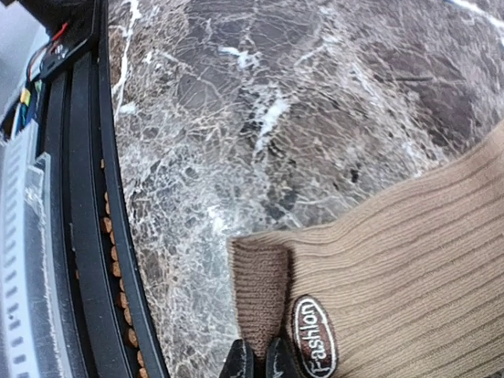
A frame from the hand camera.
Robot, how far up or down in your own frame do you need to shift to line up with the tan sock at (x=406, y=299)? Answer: Should be 0.021 m up.
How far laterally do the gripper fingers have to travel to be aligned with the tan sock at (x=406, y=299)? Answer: 0.045 m to the right to line up with the tan sock at (x=406, y=299).
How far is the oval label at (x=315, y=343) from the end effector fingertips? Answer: Close to 0.018 m.
